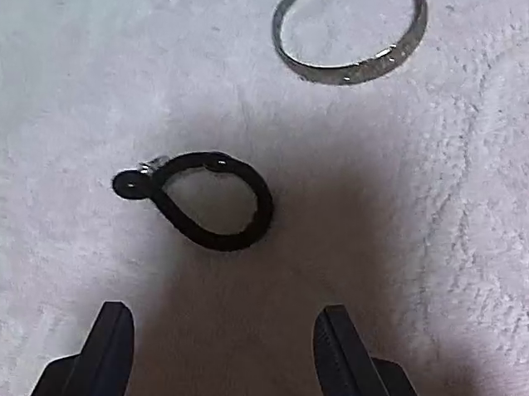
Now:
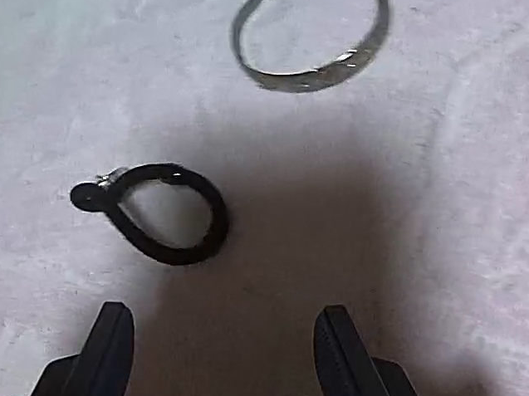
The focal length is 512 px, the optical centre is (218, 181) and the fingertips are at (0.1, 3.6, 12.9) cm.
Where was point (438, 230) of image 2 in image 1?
[477, 217]
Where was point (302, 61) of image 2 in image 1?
[343, 54]
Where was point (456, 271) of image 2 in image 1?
[495, 256]
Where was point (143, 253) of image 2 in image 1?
[190, 240]
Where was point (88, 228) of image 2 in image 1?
[131, 216]
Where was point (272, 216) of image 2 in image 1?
[314, 205]
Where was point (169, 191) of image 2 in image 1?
[213, 179]
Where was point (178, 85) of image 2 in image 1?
[219, 77]
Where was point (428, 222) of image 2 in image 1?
[468, 210]
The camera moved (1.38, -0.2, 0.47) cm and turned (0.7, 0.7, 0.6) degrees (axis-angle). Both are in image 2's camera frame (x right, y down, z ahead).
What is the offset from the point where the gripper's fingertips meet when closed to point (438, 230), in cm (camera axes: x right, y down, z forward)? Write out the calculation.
In image 1: (477, 217)
Lens distortion: too large to triangulate
Depth ≈ 13.4 cm
Right of the camera ≈ 6.2 cm
Down from the camera ≈ 1.4 cm
Offset = (right, down, depth) − fingertips = (6.2, 1.4, 13.4) − (0.1, 3.6, 12.9) = (6.1, -2.2, 0.5) cm
Would closing now pinch that exact spot? no
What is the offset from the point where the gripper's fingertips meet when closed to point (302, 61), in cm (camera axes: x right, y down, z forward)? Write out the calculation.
In image 1: (343, 54)
Lens distortion: too large to triangulate
Depth ≈ 18.1 cm
Right of the camera ≈ 3.1 cm
Down from the camera ≈ -4.4 cm
Offset = (right, down, depth) − fingertips = (3.1, -4.4, 18.1) − (0.1, 3.6, 12.9) = (3.0, -8.0, 5.2) cm
Would closing now pinch that exact spot? no
